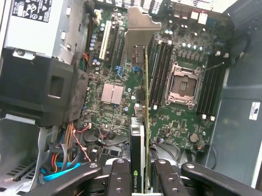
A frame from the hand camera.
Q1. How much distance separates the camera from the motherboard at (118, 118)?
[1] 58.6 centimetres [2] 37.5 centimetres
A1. 2

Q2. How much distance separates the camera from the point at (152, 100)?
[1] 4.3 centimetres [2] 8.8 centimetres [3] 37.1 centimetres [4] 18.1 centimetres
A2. 3

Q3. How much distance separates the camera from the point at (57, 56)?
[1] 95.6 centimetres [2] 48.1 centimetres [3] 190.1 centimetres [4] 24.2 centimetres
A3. 4

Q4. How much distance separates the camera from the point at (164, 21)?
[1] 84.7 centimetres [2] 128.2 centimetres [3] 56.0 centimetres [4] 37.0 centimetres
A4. 4

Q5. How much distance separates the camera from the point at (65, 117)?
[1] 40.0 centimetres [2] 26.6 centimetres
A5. 2

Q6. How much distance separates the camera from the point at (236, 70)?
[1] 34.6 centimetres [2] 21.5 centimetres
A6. 1

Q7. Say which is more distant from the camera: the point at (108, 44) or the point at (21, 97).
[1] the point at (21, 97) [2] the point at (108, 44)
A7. 2

